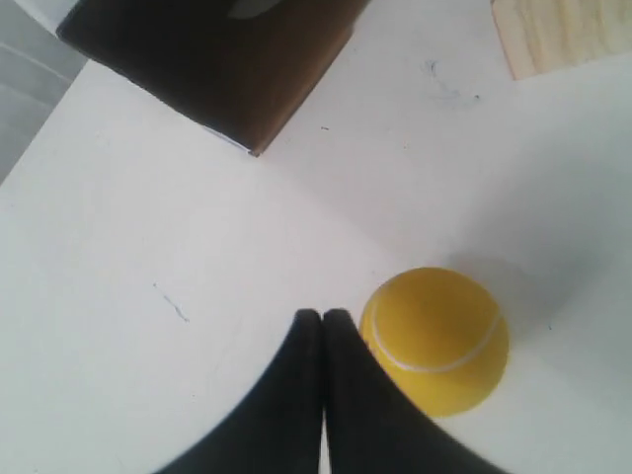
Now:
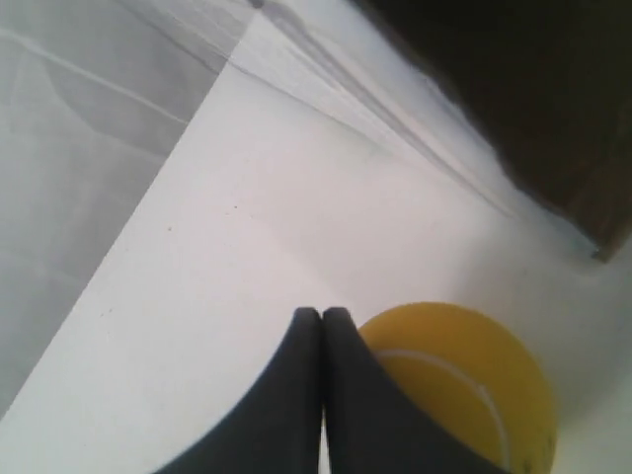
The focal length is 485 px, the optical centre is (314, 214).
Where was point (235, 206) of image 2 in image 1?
[113, 136]
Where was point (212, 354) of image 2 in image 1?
[92, 218]
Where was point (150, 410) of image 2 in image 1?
[53, 252]
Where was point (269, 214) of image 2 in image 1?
[131, 140]
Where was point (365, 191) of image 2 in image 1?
[181, 127]
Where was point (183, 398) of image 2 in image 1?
[73, 243]
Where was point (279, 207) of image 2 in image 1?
[137, 136]
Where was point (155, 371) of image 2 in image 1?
[58, 232]
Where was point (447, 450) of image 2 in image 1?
on the gripper
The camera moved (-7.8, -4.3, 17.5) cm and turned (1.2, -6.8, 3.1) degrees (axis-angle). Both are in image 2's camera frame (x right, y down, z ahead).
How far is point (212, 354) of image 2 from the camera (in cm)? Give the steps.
Match in image 1: (92, 218)
Lens distortion: small
Corrected for the turn = (92, 218) rotated by (-1.2, 6.8, -3.1) degrees = (159, 238)
Parallax in y = 238 - 354 = -116 px
Pixels from centre = 238 - 214 = 24 px
Depth = (focal length * move down - pixels from centre * move ahead) / parallax = (485 * (-4.3) - 24 * 17.5) / (-116) = (-2085.5 - 420) / (-116) = -2505.5 / (-116) = 21.6 cm
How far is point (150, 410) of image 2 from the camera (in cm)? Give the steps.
Match in image 1: (53, 252)
Lens distortion: small
Corrected for the turn = (53, 252) rotated by (-1.2, 6.8, -3.1) degrees = (125, 272)
Parallax in y = 272 - 410 = -138 px
Pixels from centre = 272 - 214 = 58 px
Depth = (focal length * move down - pixels from centre * move ahead) / parallax = (485 * (-4.3) - 58 * 17.5) / (-138) = (-2085.5 - 1015) / (-138) = -3100.5 / (-138) = 22.5 cm
